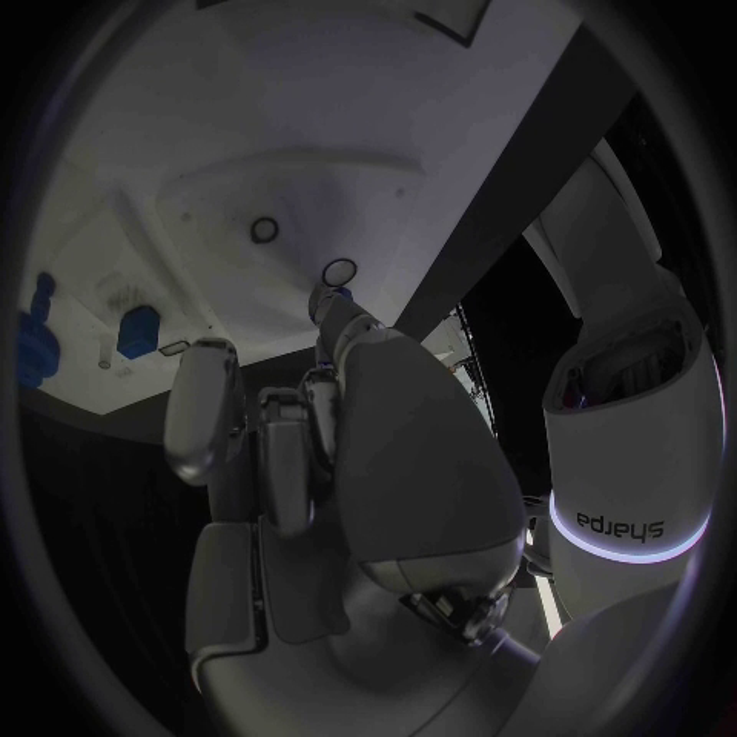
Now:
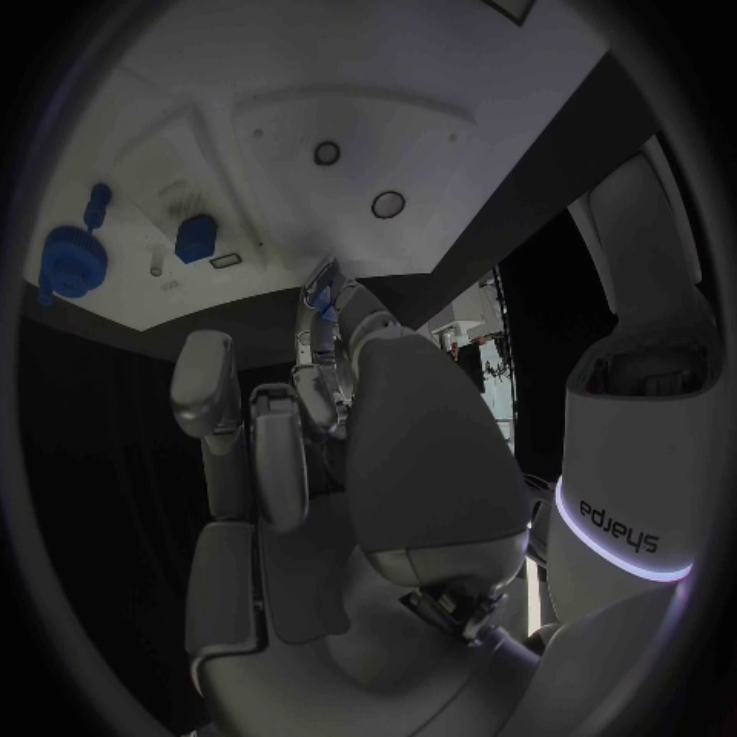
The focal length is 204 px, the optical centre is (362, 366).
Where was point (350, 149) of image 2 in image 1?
[290, 223]
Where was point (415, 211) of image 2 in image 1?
[368, 273]
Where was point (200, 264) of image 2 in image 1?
[146, 356]
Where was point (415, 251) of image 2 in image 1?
[374, 310]
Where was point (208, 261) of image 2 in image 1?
[156, 351]
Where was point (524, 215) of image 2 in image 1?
[481, 252]
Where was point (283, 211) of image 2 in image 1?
[226, 294]
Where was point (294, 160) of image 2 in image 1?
[229, 241]
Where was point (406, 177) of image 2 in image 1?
[354, 241]
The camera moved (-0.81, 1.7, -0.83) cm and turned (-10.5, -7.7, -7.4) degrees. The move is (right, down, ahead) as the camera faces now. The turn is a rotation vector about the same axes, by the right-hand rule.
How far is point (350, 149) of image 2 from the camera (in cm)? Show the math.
In image 1: (290, 223)
Lens distortion: too large to triangulate
Estimated depth ≈ 7.6 cm
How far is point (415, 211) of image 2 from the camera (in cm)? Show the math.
In image 1: (368, 273)
Lens distortion: too large to triangulate
Estimated depth ≈ 12.3 cm
